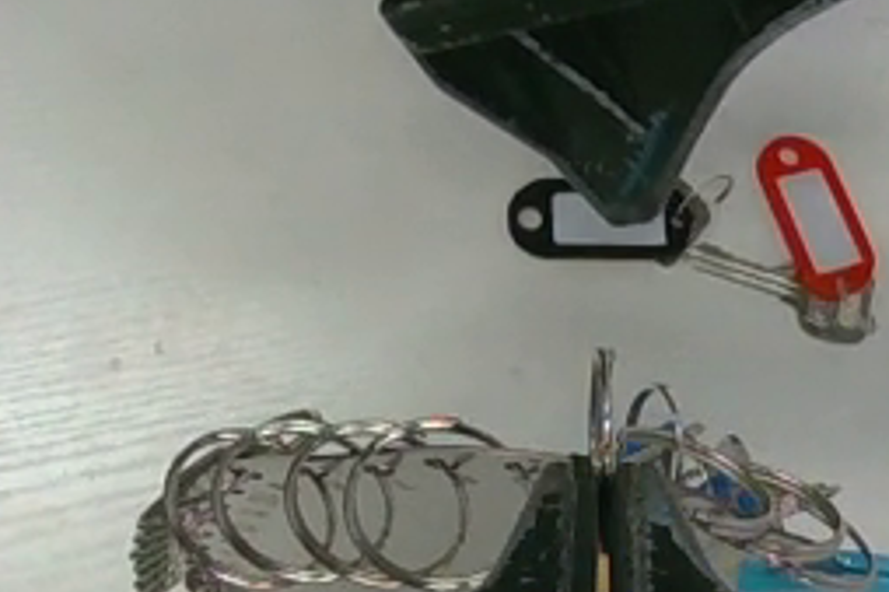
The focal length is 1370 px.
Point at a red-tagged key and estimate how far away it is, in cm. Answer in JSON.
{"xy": [831, 257], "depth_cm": 36.6}
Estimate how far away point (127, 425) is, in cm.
31.4
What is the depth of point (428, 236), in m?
0.346
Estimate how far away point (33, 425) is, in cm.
31.0
